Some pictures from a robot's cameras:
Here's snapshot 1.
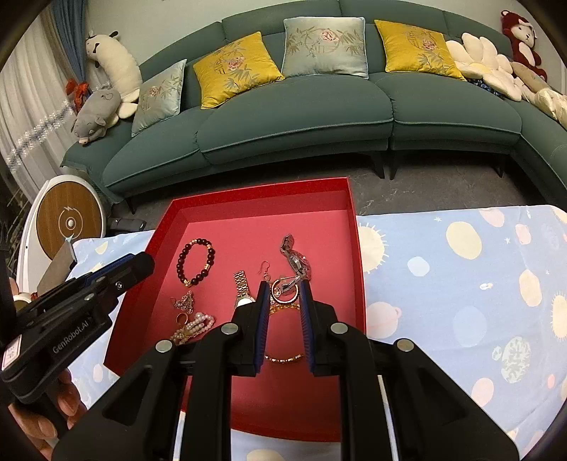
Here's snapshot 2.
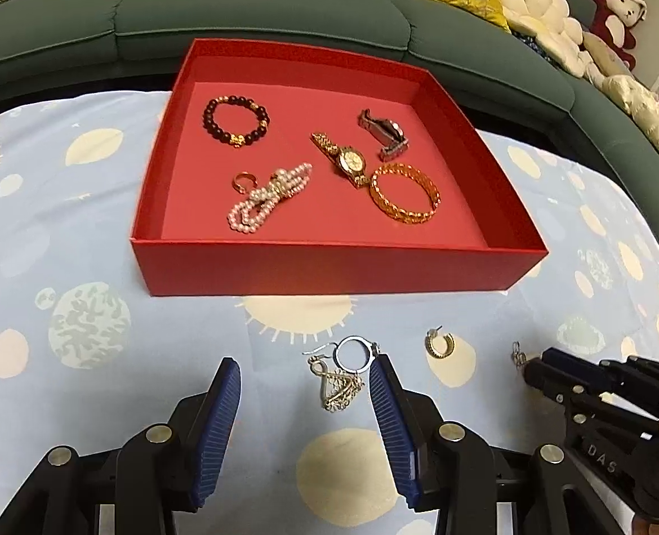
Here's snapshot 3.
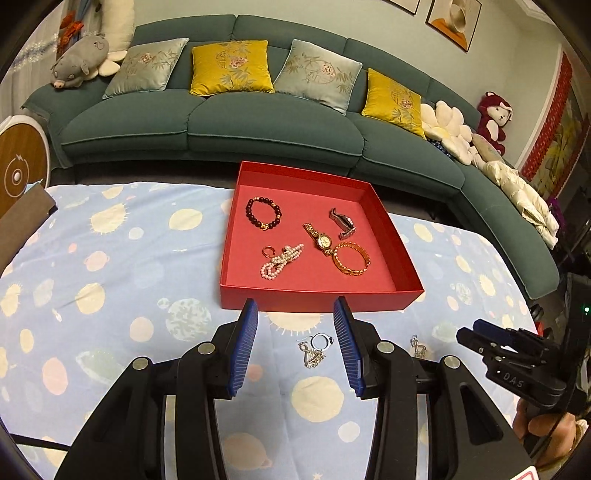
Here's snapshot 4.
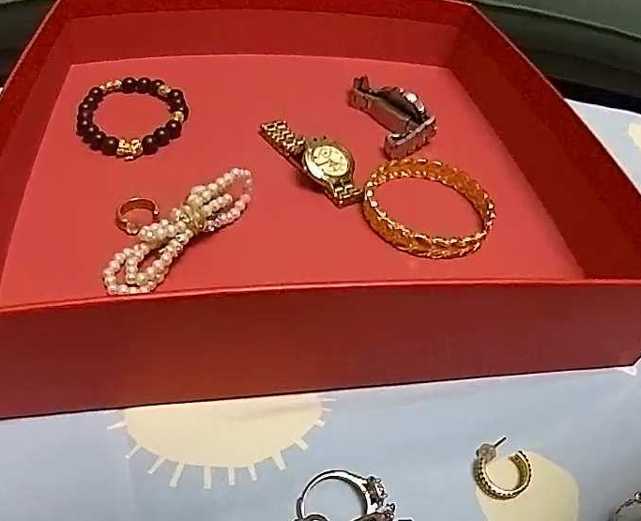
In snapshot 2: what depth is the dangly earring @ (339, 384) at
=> approximately 17.0 cm
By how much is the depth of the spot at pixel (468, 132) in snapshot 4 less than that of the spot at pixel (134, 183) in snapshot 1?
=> 56.6 cm
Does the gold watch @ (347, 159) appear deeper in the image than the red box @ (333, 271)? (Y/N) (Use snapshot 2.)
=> Y
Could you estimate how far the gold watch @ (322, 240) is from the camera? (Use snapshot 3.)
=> approximately 32.4 cm
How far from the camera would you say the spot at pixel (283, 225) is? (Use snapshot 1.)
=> approximately 26.9 cm
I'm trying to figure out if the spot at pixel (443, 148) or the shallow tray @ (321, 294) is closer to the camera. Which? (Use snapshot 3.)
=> the shallow tray @ (321, 294)
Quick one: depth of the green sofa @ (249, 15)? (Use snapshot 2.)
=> approximately 60.4 cm
